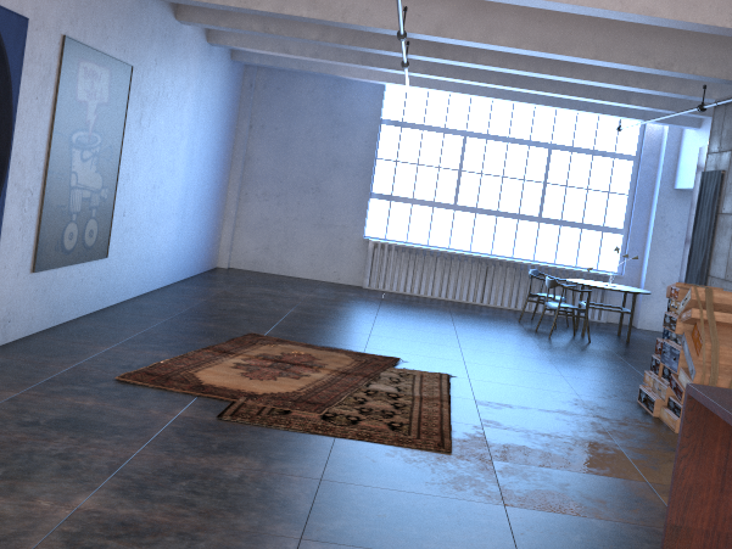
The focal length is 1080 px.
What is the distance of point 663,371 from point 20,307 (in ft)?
19.7

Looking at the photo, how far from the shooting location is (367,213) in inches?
752

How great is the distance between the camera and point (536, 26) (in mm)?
11442

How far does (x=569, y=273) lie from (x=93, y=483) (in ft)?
46.4

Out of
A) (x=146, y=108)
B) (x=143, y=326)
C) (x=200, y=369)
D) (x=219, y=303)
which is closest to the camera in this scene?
(x=200, y=369)

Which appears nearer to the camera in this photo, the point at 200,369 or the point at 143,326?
the point at 200,369

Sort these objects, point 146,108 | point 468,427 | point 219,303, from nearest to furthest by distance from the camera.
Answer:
point 468,427 < point 146,108 < point 219,303

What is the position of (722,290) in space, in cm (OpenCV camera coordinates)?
(346, 16, 1030)

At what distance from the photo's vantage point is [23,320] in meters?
9.72

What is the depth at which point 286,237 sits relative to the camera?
1916 centimetres

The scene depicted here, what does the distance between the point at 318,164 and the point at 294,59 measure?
2.32 metres

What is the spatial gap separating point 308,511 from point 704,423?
2167 mm

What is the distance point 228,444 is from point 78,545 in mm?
2126

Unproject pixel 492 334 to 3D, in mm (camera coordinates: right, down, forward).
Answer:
(1749, 822, 14828)

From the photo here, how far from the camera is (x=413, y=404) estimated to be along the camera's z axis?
9.03 metres

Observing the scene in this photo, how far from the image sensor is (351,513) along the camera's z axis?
19.3 ft

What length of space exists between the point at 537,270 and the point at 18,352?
32.9 feet

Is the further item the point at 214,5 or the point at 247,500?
the point at 214,5

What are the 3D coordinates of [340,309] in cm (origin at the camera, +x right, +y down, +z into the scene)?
(-35, 49, 1520)

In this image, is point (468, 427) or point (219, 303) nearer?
point (468, 427)

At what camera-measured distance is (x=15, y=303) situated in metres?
9.44

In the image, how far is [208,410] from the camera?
25.8ft

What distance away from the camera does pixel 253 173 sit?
1910cm
